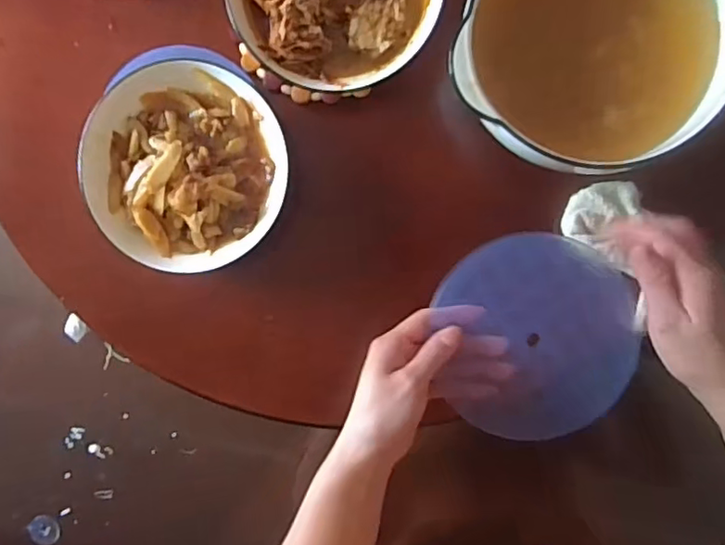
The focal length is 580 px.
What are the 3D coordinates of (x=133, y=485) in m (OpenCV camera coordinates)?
(-0.235, 0.218, 0.580)

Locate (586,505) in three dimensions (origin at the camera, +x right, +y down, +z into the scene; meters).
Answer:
(0.310, 0.323, 0.794)

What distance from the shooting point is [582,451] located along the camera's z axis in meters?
0.788

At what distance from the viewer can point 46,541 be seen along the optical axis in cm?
58.9

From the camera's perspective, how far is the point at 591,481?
787 millimetres

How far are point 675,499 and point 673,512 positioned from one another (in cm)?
1.9

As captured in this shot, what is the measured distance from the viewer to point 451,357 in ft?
1.365

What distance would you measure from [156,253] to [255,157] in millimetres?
121

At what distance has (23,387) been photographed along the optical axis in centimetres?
58.1

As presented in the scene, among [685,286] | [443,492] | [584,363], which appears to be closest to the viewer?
[685,286]

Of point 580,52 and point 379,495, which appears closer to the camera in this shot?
point 379,495

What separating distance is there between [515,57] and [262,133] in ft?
0.711

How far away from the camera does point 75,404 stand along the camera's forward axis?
0.582 meters

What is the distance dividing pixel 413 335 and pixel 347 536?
14.8 centimetres

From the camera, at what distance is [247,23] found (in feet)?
1.570

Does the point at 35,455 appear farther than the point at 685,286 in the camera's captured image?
Yes

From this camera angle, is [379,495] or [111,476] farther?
[111,476]

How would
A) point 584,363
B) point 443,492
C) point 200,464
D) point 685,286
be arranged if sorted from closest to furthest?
point 685,286
point 584,363
point 200,464
point 443,492

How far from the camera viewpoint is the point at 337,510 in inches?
15.47

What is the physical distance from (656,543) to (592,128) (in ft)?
1.862

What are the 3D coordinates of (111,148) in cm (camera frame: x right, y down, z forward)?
(-21.9, -10.8, 50.0)

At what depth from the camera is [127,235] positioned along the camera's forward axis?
499mm

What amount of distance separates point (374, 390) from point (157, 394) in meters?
0.284
